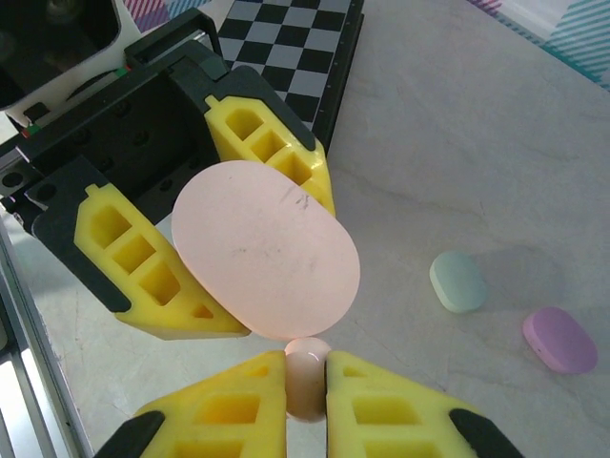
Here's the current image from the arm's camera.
(1) Need depth of pixel (564, 167) from the camera. No need to be exact. Say it as you would aloud.
Solution: forty-three centimetres
(2) what's the real distance pixel (53, 364) to pixel (145, 195)
No need to be exact. Say it as you would aloud.
Solution: twenty-nine centimetres
(3) Please report the distance between the lens and pixel (465, 151). No need to be exact. Say it as you would aloud.
Solution: forty-four centimetres
(4) 20 centimetres: is pixel (139, 249) farther than that from the camera?
Solution: no
(5) Estimate the camera's range to pixel (145, 195). No need to be exact. Say it as you would aloud.
Solution: sixteen centimetres
